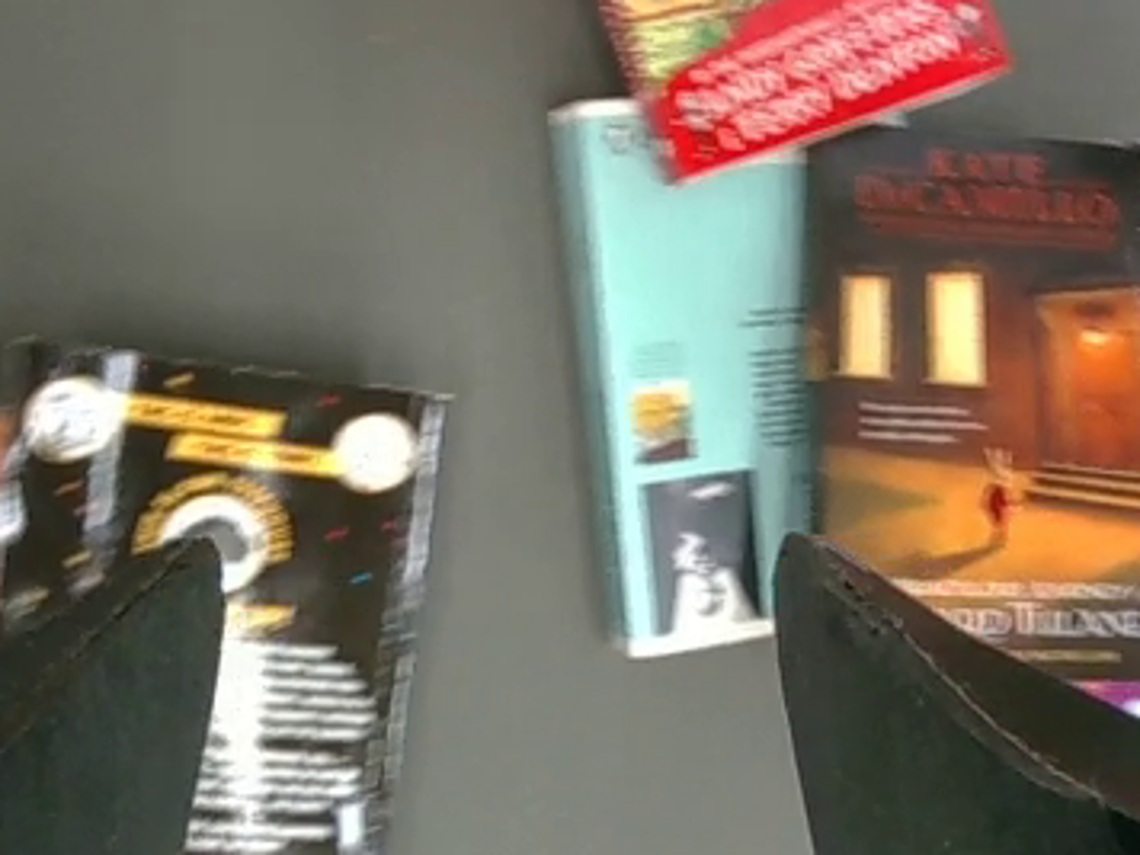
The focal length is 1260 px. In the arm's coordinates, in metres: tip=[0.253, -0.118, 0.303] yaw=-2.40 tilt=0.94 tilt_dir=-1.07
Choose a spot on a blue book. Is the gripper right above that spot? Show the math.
Blue book: pixel (686, 270)
Spot straight below the gripper: (259, 492)
Gap right in the picture ≈ 0.154 m
Gap up in the picture ≈ 0.076 m
Picture right, in the arm's axes = (cos(yaw), sin(yaw)) = (cos(-2.40), sin(-2.40)) = (-0.737, -0.675)
Picture up, in the arm's axes = (-sin(yaw), cos(yaw)) = (0.675, -0.737)
Move = gap right * picture right + gap up * picture up = 0.154 * (-0.737, -0.675) + 0.076 * (0.675, -0.737) = (-0.062, -0.160) m
Goal = tip + move = (0.253, -0.118) + (-0.062, -0.160) = (0.191, -0.278) m
Distance to move = sqrt((-0.062)^2 + (-0.160)^2) = 0.172 m
Lined up (within 0.02 m)? 0.172 >= 0.02, so no
